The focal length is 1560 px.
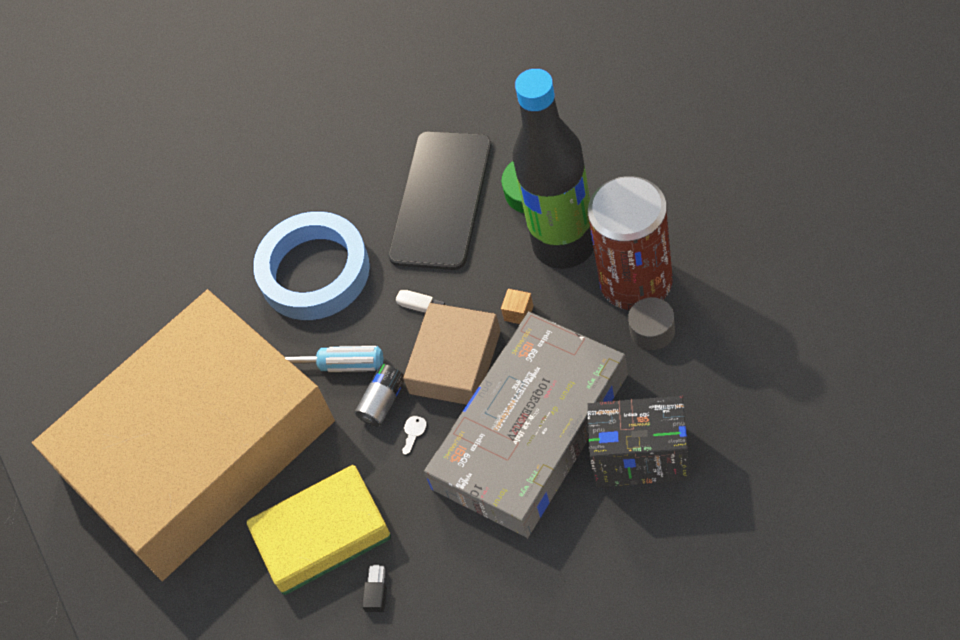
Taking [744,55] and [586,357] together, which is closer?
[586,357]

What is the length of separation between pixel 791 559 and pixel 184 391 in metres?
0.53

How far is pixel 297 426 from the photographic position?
135.2 centimetres

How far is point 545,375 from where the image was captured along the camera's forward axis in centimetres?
134.1

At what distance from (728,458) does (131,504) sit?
503 mm

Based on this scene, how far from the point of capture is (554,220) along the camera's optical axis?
4.502 ft

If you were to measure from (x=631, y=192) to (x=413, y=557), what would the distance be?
0.36 meters

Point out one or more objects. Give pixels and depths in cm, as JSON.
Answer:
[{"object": "screwdriver", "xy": [344, 359], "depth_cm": 140.0}, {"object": "sponge", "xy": [318, 530], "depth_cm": 131.0}]

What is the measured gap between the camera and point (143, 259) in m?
1.52

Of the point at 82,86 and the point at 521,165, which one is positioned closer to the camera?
the point at 521,165

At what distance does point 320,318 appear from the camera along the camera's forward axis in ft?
4.76

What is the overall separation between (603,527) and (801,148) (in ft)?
1.39

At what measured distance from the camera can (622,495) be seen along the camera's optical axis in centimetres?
131.4

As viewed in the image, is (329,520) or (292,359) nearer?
(329,520)

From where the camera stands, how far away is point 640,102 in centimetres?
152.5

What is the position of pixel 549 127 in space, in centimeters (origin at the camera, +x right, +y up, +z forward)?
(5.7, 15.9, 128.7)

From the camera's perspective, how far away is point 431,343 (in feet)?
4.54

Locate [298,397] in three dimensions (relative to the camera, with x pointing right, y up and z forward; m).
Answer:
(-0.155, -0.066, 1.335)
